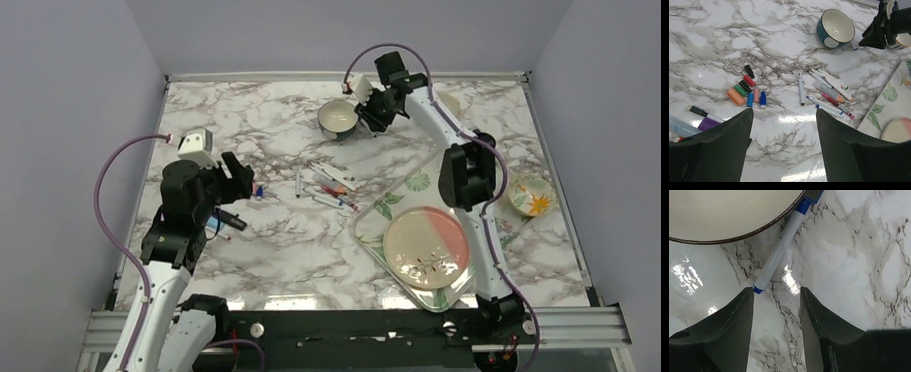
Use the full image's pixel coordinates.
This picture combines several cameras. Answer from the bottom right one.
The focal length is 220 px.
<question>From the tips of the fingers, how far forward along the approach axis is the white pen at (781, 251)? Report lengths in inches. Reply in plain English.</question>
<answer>Counting only the direction the gripper points, the white pen at (781, 251) is ahead of the jaw tips by 1.5 in.</answer>
